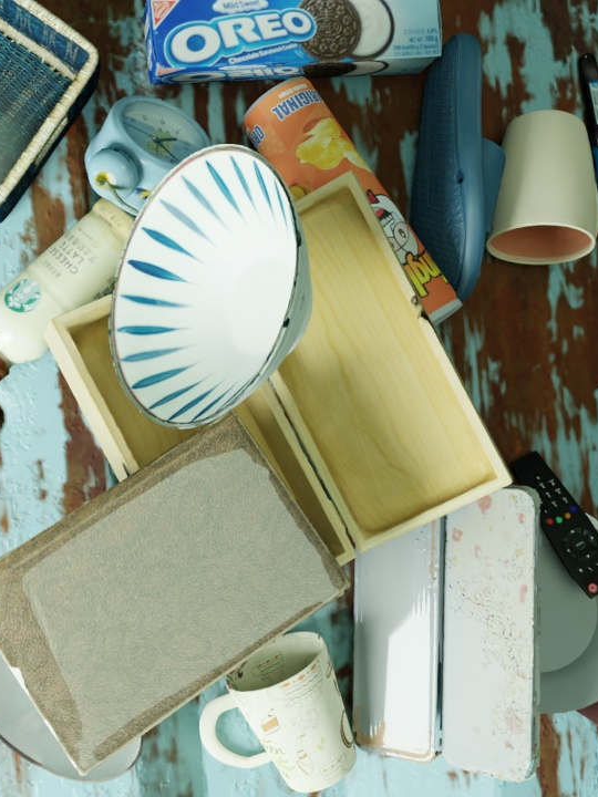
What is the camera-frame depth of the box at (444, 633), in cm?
77.5
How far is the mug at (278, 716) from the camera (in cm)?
78.0
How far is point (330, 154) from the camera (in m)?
0.74
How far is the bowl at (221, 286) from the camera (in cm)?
64.6
